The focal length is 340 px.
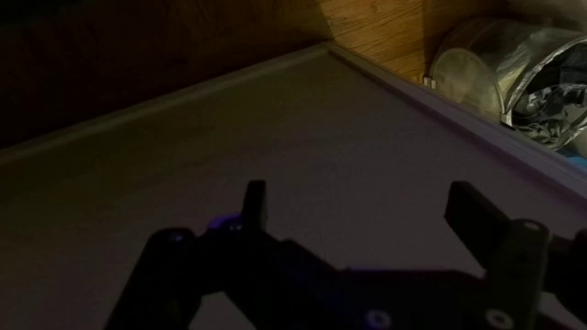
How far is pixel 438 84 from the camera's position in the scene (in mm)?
1449

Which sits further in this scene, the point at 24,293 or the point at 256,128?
the point at 256,128

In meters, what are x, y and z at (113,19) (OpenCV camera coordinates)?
(-0.600, -0.487, 1.113)

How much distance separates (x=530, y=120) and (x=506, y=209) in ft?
3.26

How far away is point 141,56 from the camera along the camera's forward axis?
1.19 meters

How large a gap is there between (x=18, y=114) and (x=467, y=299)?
4.964 ft

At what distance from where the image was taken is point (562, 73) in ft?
3.76

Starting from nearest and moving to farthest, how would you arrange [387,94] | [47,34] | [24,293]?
[24,293], [387,94], [47,34]

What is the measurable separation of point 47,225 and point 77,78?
2.179 ft

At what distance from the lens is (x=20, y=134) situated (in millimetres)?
1219

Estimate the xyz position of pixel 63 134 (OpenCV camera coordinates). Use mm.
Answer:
(-802, -110, 1163)

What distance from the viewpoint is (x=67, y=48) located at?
3.684ft

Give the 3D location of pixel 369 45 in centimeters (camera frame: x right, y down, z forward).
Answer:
(30.3, -49.6, 137.7)

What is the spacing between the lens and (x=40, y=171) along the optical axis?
98.0 cm

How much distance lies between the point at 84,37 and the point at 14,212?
624 millimetres

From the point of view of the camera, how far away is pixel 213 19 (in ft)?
3.89

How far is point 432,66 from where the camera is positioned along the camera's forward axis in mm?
1466

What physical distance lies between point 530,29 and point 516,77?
0.705 feet

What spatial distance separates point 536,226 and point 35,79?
56.90 inches

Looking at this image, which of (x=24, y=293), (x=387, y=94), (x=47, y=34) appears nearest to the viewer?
(x=24, y=293)

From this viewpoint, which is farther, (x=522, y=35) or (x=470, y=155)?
(x=522, y=35)

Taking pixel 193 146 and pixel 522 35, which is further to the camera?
pixel 522 35

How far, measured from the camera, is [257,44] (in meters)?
1.26
